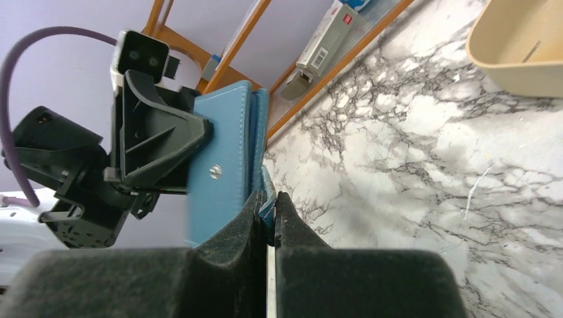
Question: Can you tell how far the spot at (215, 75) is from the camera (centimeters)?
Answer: Depth: 51.3 cm.

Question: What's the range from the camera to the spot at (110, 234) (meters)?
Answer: 0.310 m, roughly.

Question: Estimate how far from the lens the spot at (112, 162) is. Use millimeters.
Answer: Somewhere near 231 mm.

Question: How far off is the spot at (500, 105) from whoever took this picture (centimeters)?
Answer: It's 21.1 cm away.

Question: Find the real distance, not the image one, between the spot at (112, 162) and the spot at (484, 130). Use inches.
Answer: It's about 11.4 in.

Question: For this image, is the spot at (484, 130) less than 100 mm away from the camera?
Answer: Nope.

